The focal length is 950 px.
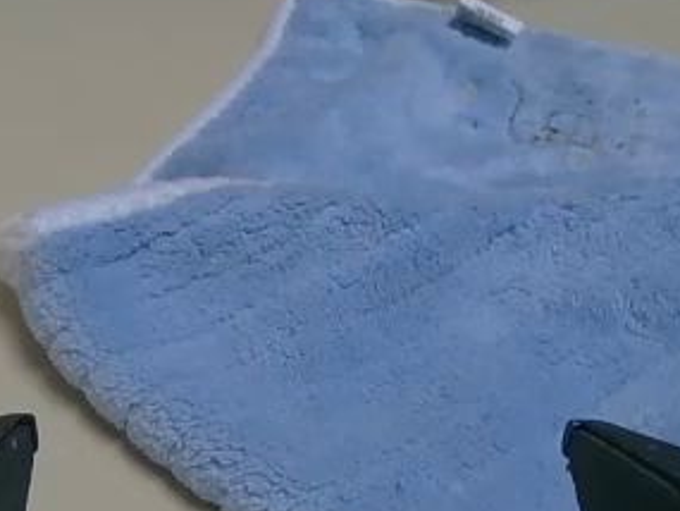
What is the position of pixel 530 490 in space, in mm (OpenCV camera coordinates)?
(37, 45, 185)

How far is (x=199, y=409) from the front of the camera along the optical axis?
0.618 ft

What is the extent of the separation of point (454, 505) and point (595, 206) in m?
0.10

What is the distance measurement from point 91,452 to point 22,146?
114 millimetres

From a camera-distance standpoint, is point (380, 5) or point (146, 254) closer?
point (146, 254)

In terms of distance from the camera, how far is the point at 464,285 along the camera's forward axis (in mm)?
228

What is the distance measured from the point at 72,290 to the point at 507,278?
10.2 cm

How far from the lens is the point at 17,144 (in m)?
0.26

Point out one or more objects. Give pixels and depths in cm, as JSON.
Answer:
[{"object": "towel", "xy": [569, 323], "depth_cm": 22.3}]

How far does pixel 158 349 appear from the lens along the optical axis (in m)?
0.20

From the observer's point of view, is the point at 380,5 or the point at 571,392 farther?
the point at 380,5

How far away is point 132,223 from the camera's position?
21.8 cm

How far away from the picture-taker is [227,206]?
229 mm

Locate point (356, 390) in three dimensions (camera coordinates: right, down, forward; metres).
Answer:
(0.003, 0.028, 0.199)

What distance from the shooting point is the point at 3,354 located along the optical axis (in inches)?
7.89

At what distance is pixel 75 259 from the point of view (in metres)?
0.21

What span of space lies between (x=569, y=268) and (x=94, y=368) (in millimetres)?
115
